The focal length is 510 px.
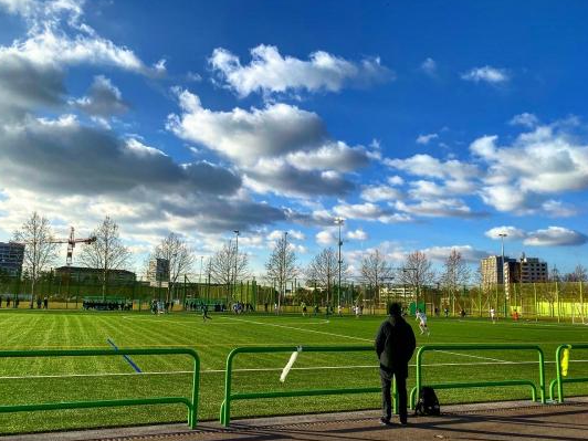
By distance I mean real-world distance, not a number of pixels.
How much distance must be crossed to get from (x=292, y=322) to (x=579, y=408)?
110ft

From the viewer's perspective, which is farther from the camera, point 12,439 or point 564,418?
point 564,418

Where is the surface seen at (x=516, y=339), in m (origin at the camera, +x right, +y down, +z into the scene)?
(12.12, 6.51, 28.17)

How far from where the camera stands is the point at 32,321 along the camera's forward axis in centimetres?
3218

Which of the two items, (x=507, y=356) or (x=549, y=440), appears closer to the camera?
(x=549, y=440)

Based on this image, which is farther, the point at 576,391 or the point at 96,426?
the point at 576,391

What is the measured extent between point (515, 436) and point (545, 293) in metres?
71.7

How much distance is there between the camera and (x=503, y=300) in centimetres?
7740

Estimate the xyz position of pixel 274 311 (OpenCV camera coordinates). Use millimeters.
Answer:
(-2867, 13359, 75637)

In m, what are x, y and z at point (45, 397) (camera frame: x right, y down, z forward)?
(-4.69, 3.35, 9.66)

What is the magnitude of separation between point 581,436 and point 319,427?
146 inches

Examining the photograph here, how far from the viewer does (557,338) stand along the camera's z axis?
29.5 m

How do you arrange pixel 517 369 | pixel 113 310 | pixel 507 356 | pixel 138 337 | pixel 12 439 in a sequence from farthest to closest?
pixel 113 310 > pixel 138 337 > pixel 507 356 > pixel 517 369 > pixel 12 439

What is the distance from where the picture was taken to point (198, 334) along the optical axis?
2577 centimetres

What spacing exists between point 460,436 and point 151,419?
4660 millimetres

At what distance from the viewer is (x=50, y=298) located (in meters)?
71.9

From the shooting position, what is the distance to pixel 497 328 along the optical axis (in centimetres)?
4033

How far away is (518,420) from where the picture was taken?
27.1 feet

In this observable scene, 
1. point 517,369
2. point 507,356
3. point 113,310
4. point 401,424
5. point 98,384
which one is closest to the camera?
point 401,424

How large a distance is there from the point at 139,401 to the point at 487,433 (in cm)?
492

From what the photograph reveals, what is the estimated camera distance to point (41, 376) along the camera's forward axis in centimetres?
1189

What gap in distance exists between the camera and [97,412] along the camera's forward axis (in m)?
8.57

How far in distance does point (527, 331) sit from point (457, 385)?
32538 millimetres
